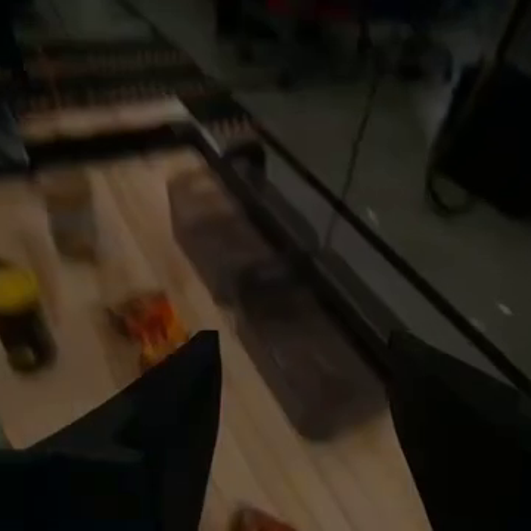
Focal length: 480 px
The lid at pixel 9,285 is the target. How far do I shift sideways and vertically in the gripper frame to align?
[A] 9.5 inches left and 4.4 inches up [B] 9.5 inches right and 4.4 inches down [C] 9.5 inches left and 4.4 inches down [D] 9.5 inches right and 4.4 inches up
[C]
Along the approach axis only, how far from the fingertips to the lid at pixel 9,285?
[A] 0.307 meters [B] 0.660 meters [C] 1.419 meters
[A]
